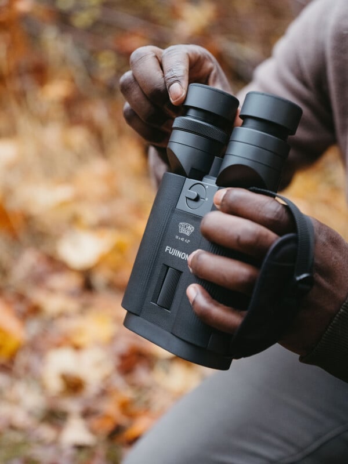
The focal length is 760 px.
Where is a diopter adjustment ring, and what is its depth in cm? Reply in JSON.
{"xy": [200, 129], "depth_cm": 53.2}
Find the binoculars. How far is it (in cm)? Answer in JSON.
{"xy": [187, 209], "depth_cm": 52.5}
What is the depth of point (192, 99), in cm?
53.3
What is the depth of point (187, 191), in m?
0.528
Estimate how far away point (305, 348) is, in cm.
51.7
